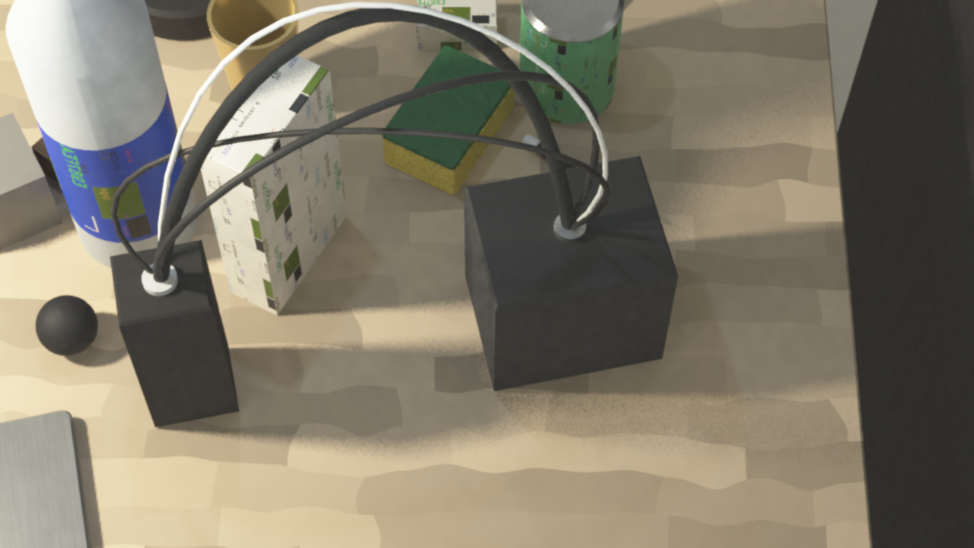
Estimate depth: the can seen at (572, 52). In cm, please.
Answer:
128 cm
Looking at this photo, what's the depth of the ball seen at (66, 325) in cm?
Answer:
122 cm
Tell me the distance between the camera and the sponge seen at (448, 115). In cm, please.
Answer:
131 cm
distance from camera to the point at (315, 121) in cm?
Answer:
118 cm
how far is the box seen at (283, 195) from the sponge seen at (448, 115) in real life
In cm, please.
Answer:
18 cm
